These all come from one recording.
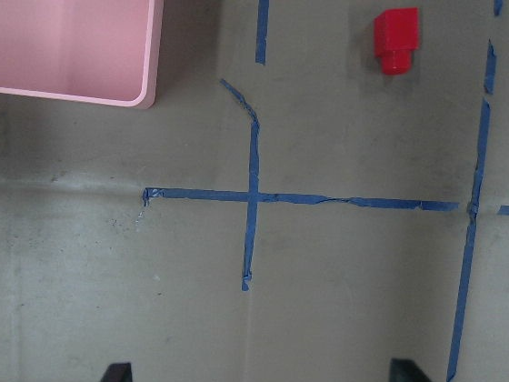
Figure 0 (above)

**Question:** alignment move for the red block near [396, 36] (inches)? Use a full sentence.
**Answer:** The end effector points straight at the red block near [396, 36] after shifting 5.7 inches right and 7.9 inches up.

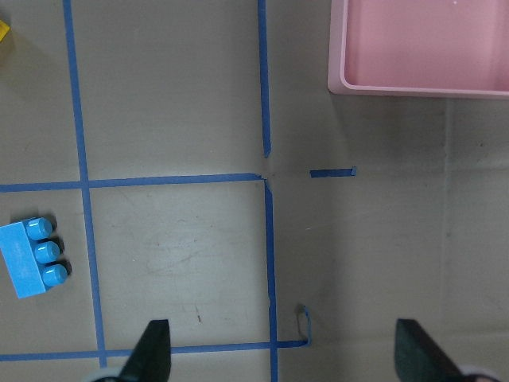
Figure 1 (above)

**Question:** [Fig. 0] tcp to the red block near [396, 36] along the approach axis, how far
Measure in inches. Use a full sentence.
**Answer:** Counting only the direction the gripper points, the red block near [396, 36] is ahead of the jaw tips by 10.2 inches.

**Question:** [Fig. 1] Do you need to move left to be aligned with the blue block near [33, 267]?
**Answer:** yes

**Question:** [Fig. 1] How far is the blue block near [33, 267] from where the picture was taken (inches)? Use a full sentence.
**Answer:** From the lens, the blue block near [33, 267] is about 18.4 inches away.

